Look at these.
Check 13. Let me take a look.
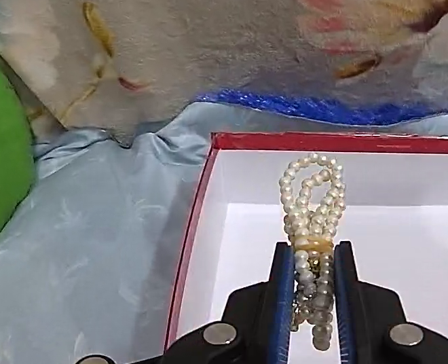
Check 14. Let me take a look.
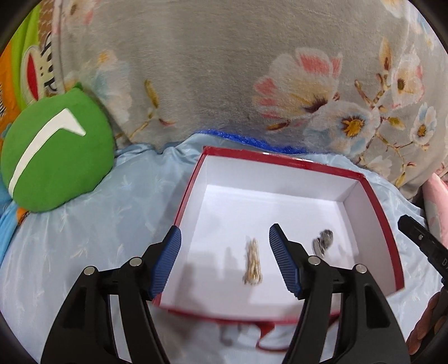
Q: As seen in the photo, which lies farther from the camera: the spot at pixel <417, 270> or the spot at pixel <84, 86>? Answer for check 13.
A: That's the spot at pixel <84, 86>.
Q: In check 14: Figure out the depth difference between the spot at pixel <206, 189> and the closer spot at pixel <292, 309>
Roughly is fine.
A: Looks like 6 inches.
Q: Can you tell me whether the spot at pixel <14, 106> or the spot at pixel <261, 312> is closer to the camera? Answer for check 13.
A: The spot at pixel <261, 312> is closer.
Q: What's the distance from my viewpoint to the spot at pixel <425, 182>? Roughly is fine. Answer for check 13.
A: 15 inches.
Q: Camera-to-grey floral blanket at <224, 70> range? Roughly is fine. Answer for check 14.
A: 11 inches.
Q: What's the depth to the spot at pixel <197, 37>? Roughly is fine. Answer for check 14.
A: I'd say 9 inches.
